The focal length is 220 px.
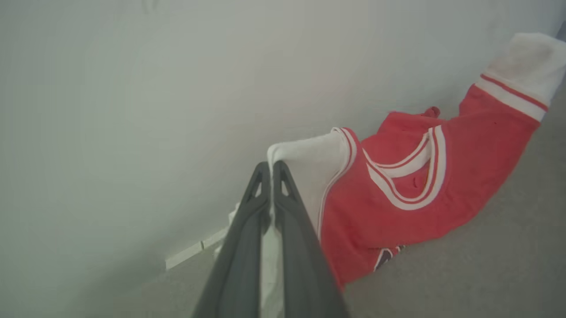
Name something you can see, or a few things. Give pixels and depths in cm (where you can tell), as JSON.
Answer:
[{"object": "wall", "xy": [132, 88], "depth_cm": 28.8}, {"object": "garment", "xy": [397, 212]}]

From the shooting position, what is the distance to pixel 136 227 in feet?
1.391

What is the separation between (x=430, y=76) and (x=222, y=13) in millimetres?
426

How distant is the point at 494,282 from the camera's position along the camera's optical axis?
0.582 feet

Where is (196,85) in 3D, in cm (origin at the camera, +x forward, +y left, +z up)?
(31.1, 12.3, 9.8)

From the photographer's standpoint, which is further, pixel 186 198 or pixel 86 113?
pixel 186 198

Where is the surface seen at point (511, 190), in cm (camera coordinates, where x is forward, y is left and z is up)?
(24.1, -27.5, -4.5)

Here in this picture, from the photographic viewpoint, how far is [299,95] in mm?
372

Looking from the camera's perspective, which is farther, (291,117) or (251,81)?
(291,117)

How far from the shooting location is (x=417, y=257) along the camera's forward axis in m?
0.212

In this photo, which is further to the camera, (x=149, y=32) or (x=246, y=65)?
(x=246, y=65)

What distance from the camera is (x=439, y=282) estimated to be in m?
0.189

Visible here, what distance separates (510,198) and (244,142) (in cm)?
37.3

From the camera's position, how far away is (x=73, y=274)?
0.415 meters

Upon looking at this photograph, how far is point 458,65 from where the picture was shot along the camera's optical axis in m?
0.448

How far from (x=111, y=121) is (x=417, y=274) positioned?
420mm

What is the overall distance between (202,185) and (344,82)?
328mm

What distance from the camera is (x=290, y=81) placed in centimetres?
35.2
